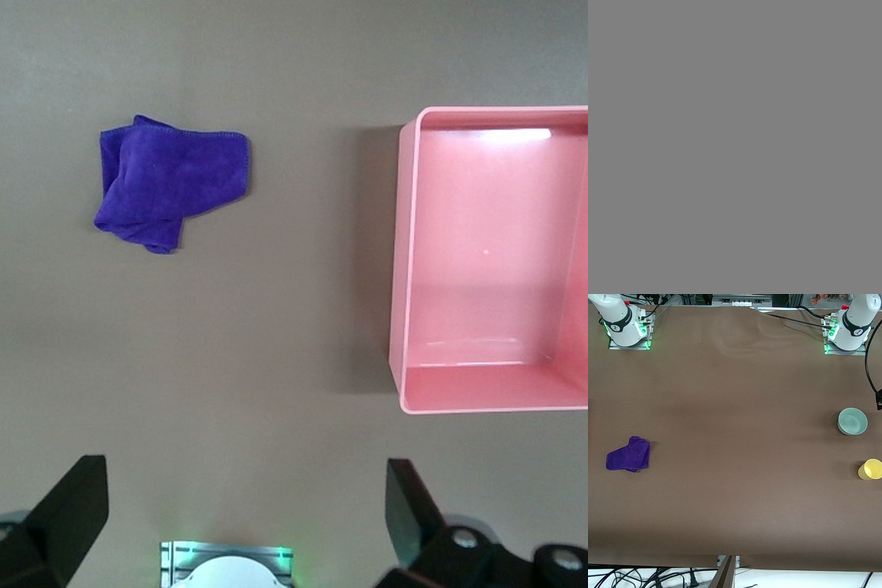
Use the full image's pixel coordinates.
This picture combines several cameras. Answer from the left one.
how should the end effector move to reach the cloth at pixel (168, 179), relative to itself -> 11.2 cm to the left, 14.5 cm up and 37.6 cm forward.
